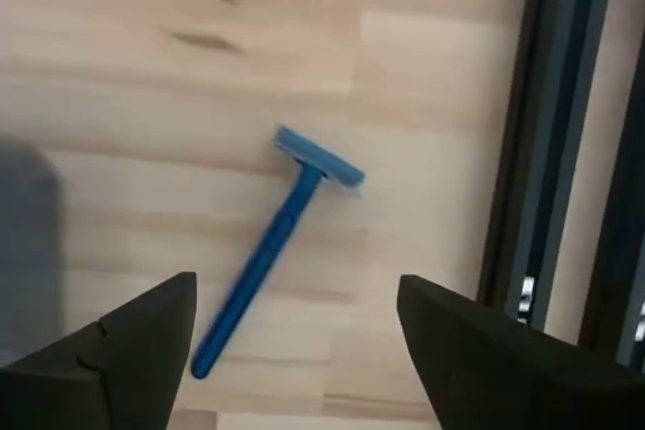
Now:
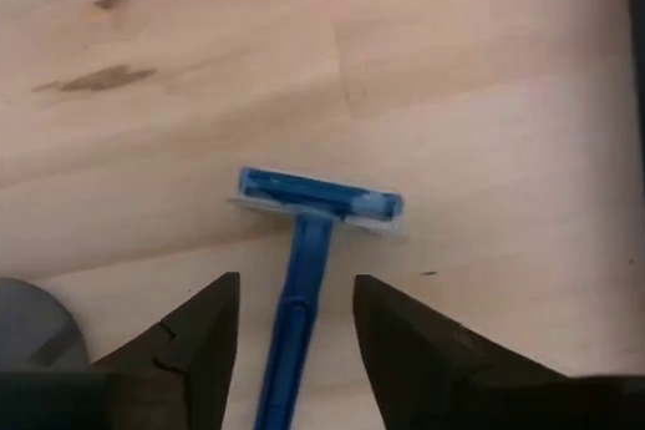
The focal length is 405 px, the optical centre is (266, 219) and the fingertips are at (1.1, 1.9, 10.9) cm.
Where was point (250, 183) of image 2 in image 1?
[280, 135]
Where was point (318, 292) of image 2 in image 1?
[301, 213]
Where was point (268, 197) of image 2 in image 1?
[288, 147]
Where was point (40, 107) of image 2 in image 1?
[155, 42]
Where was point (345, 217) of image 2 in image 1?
[328, 176]
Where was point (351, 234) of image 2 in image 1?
[327, 189]
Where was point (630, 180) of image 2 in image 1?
[483, 205]
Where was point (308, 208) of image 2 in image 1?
[311, 162]
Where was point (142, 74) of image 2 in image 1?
[229, 45]
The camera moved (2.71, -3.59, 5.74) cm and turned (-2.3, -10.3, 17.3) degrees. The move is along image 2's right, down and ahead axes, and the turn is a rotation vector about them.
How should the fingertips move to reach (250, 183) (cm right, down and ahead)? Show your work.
Match in image 1: (280, 135)
Lens distortion: small
With the camera's turn undone = (280, 135) rotated by (2.3, 10.3, -17.3) degrees = (324, 105)
Parallax in y = 105 - 183 = -78 px
Pixels from centre = 105 - 219 = -114 px
Depth = (focal length · move down - pixels from centre · move ahead) / parallax = (405 · (-3.59) - (-114) · 5.74) / (-78) = (-1453.95 - (-654.36)) / (-78) = -799.59 / (-78) = 10.3 cm
Right of the camera = (x - centre x) · depth / focal length = (250 - 266) · 10.3 / 405 = -0.4 cm
Down from the camera = (y - centre y) · depth / focal length = (183 - 219) · 10.3 / 405 = -0.9 cm
From the fingertips = (right, down, depth) - fingertips = (-0.4, -0.9, 10.3) - (1.1, 1.9, 10.9) = (-1.5, -2.8, -0.6) cm
Between the fingers? no
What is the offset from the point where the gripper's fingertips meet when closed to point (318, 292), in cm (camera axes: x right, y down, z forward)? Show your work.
Match in image 1: (301, 213)
Lens distortion: small
With the camera's turn undone = (301, 213) rotated by (2.3, 10.3, -17.3) degrees = (369, 175)
Parallax in y = 175 - 292 = -117 px
Pixels from centre = 175 - 219 = -44 px
Depth = (focal length · move down - pixels from centre · move ahead) / parallax = (405 · (-3.59) - (-44) · 5.74) / (-117) = (-1453.95 - (-252.56)) / (-117) = -1201.39 / (-117) = 10.3 cm
Right of the camera = (x - centre x) · depth / focal length = (318 - 266) · 10.3 / 405 = 1.3 cm
Down from the camera = (y - centre y) · depth / focal length = (292 - 219) · 10.3 / 405 = 1.9 cm
From the fingertips = (right, down, depth) - fingertips = (1.3, 1.9, 10.3) - (1.1, 1.9, 10.9) = (0.2, 0.0, -0.6) cm
Between the fingers? yes
